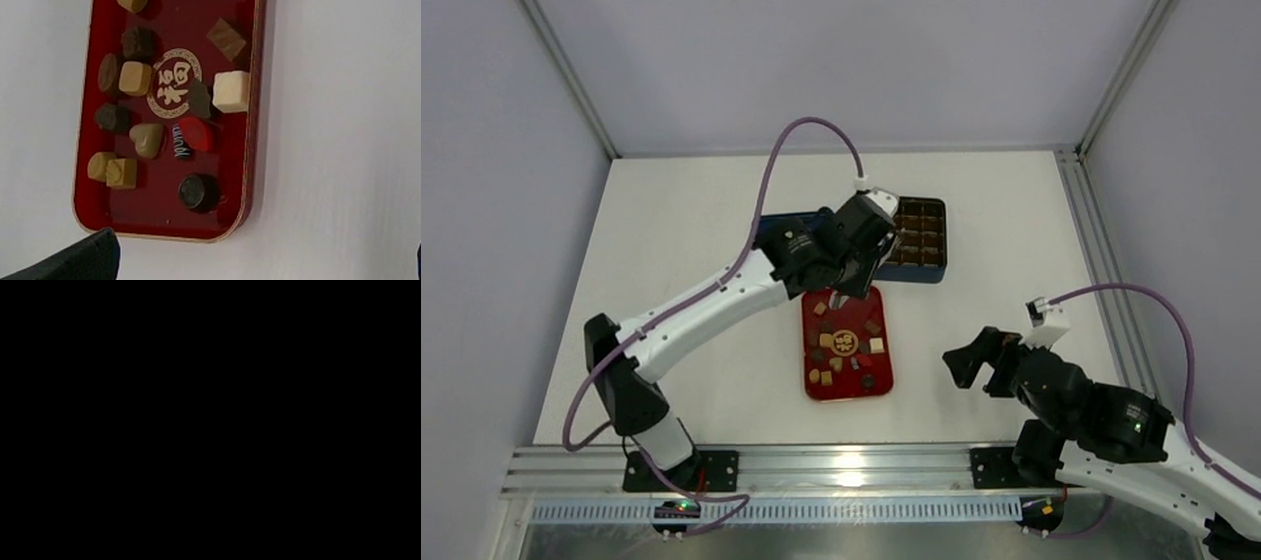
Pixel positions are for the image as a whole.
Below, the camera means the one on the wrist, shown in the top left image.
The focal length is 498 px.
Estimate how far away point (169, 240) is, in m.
0.348
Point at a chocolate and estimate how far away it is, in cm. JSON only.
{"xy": [136, 76], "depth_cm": 39.1}
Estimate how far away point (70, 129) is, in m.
0.443
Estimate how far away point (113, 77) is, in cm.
39.9
